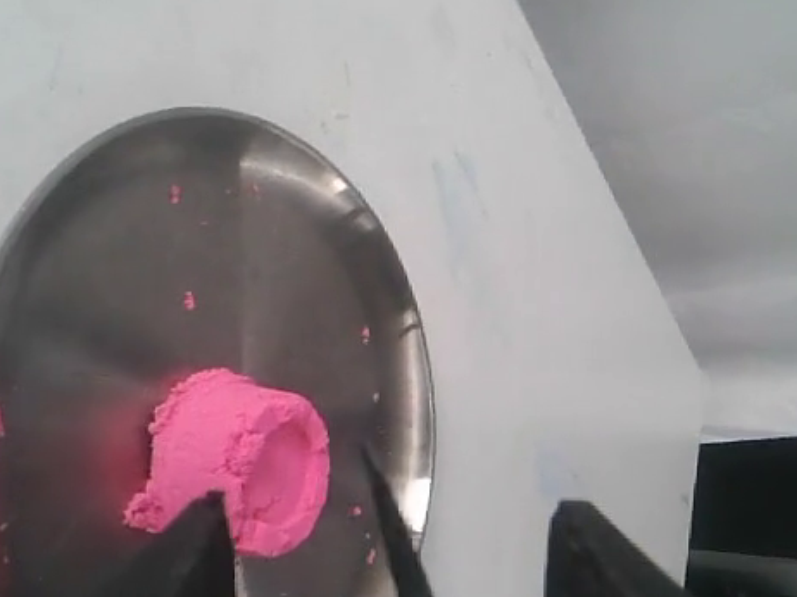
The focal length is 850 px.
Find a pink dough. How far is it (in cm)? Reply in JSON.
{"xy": [237, 437], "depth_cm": 30.4}
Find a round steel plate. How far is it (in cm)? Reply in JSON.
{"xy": [206, 207], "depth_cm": 35.3}
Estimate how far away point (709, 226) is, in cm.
87.2
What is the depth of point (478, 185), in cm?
56.7
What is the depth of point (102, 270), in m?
0.307
